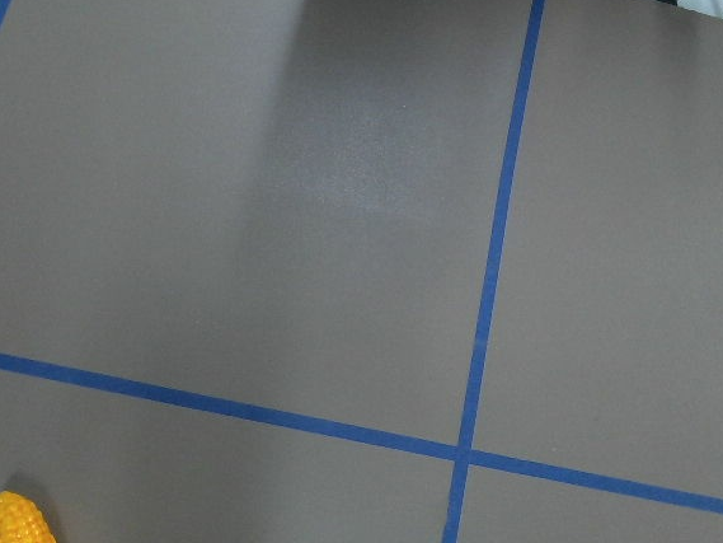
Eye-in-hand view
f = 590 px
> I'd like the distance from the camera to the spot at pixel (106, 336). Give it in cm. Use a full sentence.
The spot at pixel (106, 336) lies at roughly 39.9 cm from the camera.
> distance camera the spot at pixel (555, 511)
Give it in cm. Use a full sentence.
Seen from the camera, the spot at pixel (555, 511) lies at a depth of 41.3 cm.
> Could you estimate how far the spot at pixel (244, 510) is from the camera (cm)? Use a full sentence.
The camera is separated from the spot at pixel (244, 510) by 38.9 cm.
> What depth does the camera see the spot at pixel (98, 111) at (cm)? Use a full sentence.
The spot at pixel (98, 111) is at a depth of 42.8 cm.
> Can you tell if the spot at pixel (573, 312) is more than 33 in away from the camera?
No
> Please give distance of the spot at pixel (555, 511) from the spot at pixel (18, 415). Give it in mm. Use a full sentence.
Measured in 3D, the distance from the spot at pixel (555, 511) to the spot at pixel (18, 415) is 370 mm.
